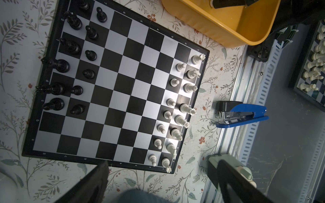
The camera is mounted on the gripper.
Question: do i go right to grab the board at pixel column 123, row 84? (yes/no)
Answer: no

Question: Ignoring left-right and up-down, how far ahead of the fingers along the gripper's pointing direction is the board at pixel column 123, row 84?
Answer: 0.148 m

